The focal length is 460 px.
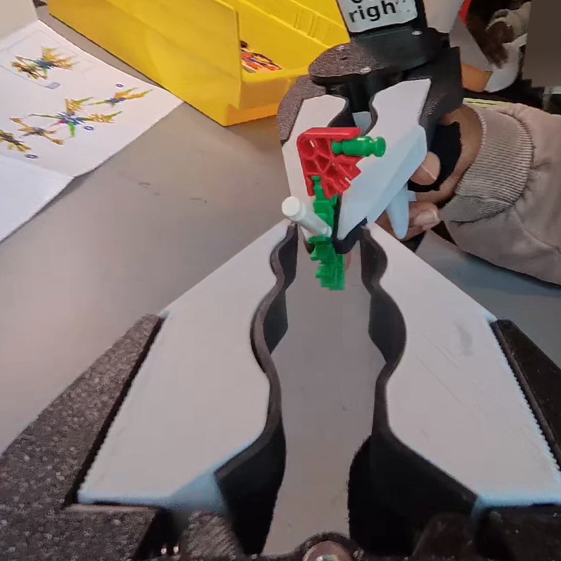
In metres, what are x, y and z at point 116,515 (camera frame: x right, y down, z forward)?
(-0.021, 0.031, 0.065)

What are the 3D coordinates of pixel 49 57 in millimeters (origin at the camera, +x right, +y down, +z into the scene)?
(-199, -199, 437)

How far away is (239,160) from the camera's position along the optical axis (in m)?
0.40

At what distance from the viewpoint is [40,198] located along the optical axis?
305 mm

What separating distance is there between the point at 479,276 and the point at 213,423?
0.33 m

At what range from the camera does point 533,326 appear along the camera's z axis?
1.062 ft

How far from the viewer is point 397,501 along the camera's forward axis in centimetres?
7.5

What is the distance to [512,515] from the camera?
5.9 cm

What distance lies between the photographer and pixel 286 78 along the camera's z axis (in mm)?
428

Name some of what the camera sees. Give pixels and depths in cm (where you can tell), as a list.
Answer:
- yellow bin (142, 4): 42.6 cm
- red connector (325, 160): 15.2 cm
- white rod (303, 215)
- grey table (22, 352): 22.6 cm
- short green stub (359, 147): 14.0 cm

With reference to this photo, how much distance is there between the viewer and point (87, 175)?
33.5 centimetres

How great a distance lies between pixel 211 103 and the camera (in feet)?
1.41
